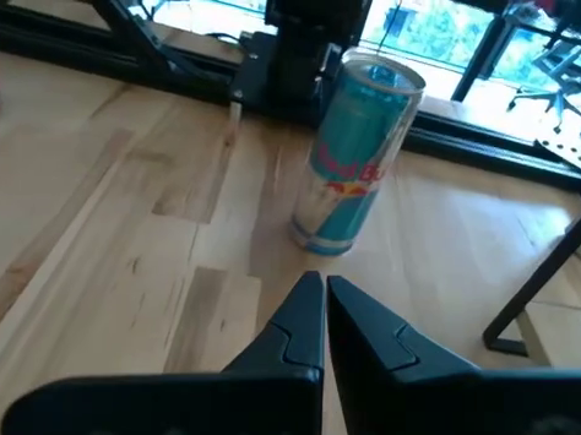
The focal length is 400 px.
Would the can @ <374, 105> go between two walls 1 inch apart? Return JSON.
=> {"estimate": false}
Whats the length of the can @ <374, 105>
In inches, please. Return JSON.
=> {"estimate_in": 5.4}
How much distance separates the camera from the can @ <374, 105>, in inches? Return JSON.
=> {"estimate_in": 8.7}
